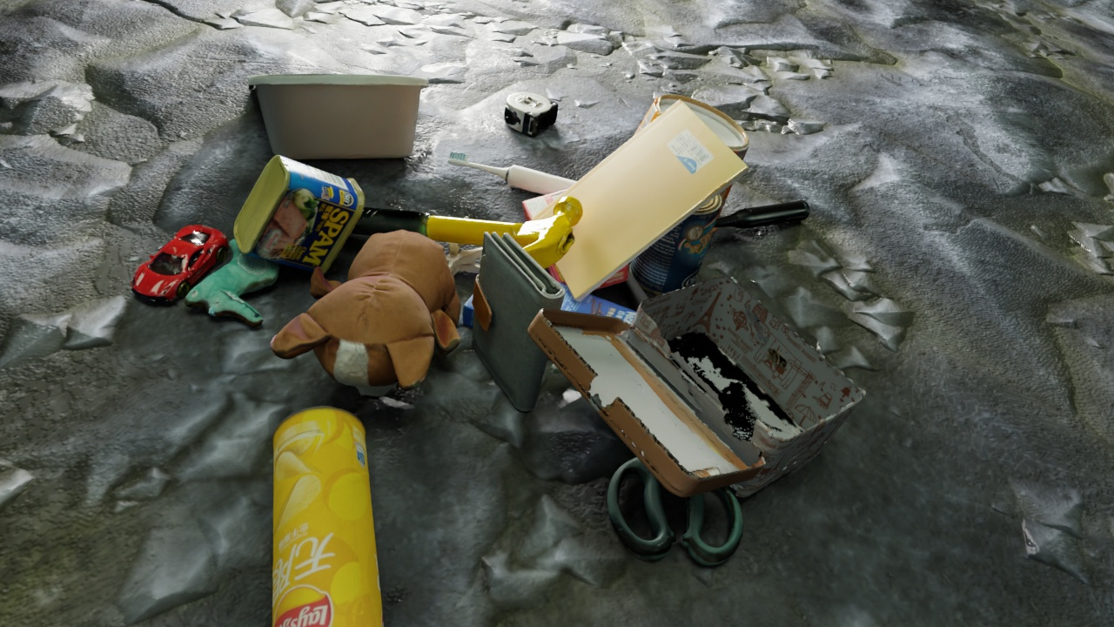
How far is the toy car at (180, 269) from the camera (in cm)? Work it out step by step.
Edge pixels: (141, 298), (218, 230)
Real size ≈ 9.9 cm
Size in pixels = √((218 - 141)² + (298 - 230)²) = 103 px
Focal length ≈ 800 px
Depth = focal length × real size / size in pixels = 800 × 9.9 / 103 = 76.9 cm
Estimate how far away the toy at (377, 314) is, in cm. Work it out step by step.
Edge pixels: (271, 339), (460, 339)
Real size ≈ 16.2 cm
Size in pixels = 460 - 271 = 189 px
Depth = focal length × real size / size in pixels = 800 × 16.2 / 189 = 68.6 cm
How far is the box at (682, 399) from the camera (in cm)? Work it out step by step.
Edge pixels: (542, 309), (755, 493)
Real size ≈ 23.0 cm
Size in pixels = √((755 - 542)² + (493 - 309)²) = 281 px
Depth = focal length × real size / size in pixels = 800 × 23.0 / 281 = 65.5 cm
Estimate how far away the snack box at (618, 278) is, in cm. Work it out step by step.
Edge pixels: (528, 199), (604, 287)
Real size ≈ 12.8 cm
Size in pixels = √((604 - 528)² + (287 - 199)²) = 116 px
Depth = focal length × real size / size in pixels = 800 × 12.8 / 116 = 88.3 cm
